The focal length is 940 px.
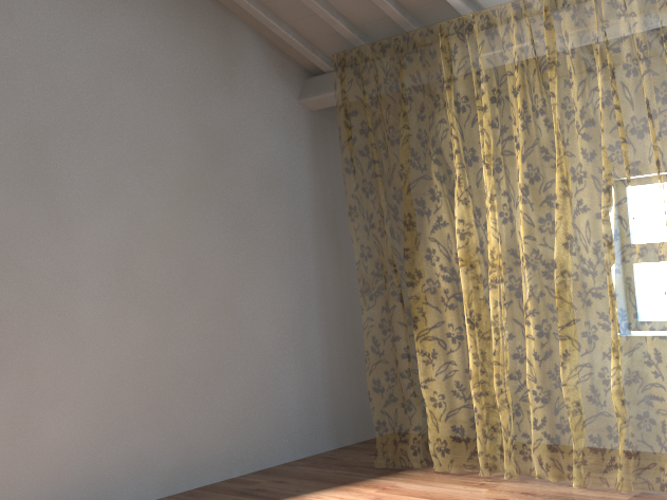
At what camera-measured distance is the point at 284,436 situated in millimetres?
6108

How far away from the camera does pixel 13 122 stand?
16.3ft

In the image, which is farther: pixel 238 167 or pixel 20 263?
pixel 238 167

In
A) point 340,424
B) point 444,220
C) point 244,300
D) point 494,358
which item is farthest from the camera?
point 494,358

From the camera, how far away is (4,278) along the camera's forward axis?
4885 mm

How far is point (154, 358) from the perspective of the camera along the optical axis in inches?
215

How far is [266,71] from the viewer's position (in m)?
6.21

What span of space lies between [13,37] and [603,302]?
10.3m

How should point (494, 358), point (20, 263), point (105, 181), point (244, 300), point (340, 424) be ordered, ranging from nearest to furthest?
point (20, 263) < point (105, 181) < point (244, 300) < point (340, 424) < point (494, 358)

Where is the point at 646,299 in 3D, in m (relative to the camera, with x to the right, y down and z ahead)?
(4.27, 0.68, 12.57)

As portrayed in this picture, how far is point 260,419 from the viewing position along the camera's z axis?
235 inches

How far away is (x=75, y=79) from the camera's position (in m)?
5.23

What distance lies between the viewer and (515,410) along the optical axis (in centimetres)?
1453

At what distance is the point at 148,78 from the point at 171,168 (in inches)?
21.3

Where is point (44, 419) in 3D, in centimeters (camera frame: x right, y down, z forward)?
(-148, 87, 499)

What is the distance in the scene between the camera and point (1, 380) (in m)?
4.84

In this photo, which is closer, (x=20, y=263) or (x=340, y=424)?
(x=20, y=263)

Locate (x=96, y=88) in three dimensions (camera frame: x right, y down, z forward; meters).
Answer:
(-1.32, -0.91, 5.32)

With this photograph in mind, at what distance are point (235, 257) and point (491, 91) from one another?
386 inches

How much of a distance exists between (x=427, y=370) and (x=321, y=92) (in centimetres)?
1887

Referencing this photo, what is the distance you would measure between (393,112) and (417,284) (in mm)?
8602

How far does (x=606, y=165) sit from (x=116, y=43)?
16394mm

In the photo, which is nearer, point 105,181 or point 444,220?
point 105,181
